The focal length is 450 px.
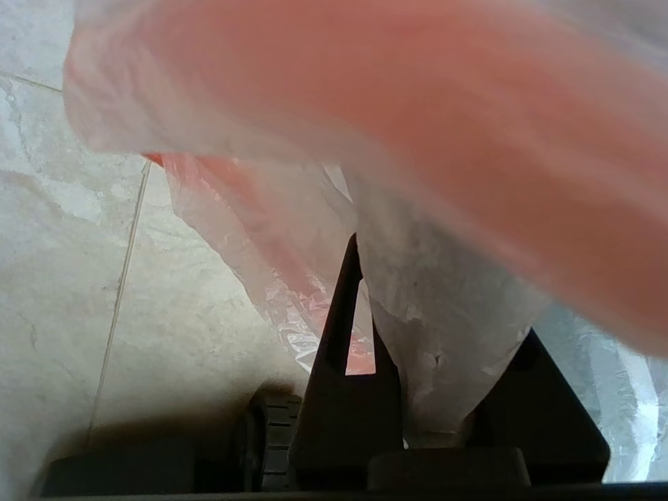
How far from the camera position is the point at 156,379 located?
546 millimetres

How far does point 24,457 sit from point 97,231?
421mm

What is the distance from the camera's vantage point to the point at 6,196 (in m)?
0.372

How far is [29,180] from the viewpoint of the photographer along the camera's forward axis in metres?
0.364

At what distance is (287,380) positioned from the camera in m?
0.575

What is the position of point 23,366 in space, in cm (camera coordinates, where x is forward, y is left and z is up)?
(50.7, 32.9, -12.4)

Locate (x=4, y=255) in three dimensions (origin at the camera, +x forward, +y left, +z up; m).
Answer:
(0.408, 0.280, -0.004)

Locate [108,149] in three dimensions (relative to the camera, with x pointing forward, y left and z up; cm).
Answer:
(35.2, 16.7, 7.5)

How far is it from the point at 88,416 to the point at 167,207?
34.8cm

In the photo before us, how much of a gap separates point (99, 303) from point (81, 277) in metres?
0.036

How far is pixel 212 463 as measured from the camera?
1.750 ft

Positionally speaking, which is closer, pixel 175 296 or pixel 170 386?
pixel 175 296

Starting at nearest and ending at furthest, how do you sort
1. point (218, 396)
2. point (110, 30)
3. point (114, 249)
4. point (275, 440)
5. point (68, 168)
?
point (110, 30)
point (68, 168)
point (114, 249)
point (275, 440)
point (218, 396)

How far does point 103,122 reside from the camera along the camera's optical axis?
0.333 meters

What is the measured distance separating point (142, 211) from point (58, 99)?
10.1 centimetres

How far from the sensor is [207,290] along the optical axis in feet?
1.504

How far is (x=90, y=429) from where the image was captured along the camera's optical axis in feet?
1.971

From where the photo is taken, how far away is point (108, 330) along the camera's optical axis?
1.582ft

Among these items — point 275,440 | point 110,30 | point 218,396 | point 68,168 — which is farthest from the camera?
point 218,396

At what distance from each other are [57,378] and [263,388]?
0.744 ft

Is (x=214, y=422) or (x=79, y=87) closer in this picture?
(x=79, y=87)

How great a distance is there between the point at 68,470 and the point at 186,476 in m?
0.145
